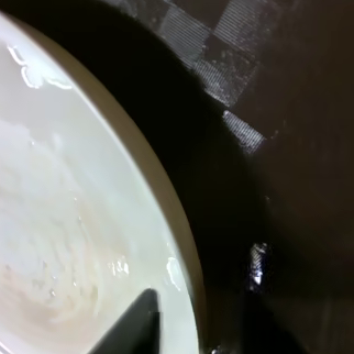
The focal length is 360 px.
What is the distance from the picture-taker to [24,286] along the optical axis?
5.49 inches

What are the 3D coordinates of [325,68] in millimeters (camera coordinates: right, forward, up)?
(32, 74, 23)

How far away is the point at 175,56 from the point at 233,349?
0.300 ft

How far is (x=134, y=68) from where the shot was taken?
96 millimetres

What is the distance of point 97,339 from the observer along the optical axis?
13.0 centimetres

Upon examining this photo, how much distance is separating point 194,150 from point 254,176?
0.018 metres

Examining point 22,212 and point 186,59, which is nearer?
point 186,59

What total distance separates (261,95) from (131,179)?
0.127ft

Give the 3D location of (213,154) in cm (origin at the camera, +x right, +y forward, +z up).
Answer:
(1.0, 9.4, 0.6)

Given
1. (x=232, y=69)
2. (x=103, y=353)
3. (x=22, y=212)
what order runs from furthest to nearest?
1. (x=22, y=212)
2. (x=232, y=69)
3. (x=103, y=353)

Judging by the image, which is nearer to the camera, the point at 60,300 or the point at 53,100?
the point at 53,100

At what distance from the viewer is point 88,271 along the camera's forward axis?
0.117 m

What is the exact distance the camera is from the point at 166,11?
8.6 centimetres

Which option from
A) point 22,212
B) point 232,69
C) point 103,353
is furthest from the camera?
point 22,212

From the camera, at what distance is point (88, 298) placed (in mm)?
123

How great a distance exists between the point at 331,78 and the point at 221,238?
0.051 m

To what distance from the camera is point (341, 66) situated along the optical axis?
72 mm

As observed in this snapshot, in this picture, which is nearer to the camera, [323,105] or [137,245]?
[323,105]

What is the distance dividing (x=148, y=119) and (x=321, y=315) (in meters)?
0.072

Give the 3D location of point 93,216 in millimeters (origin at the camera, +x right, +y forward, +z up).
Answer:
(-24, 106, -11)

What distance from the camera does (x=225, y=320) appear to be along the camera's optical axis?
11.1cm

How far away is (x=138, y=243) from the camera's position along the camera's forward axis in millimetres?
101
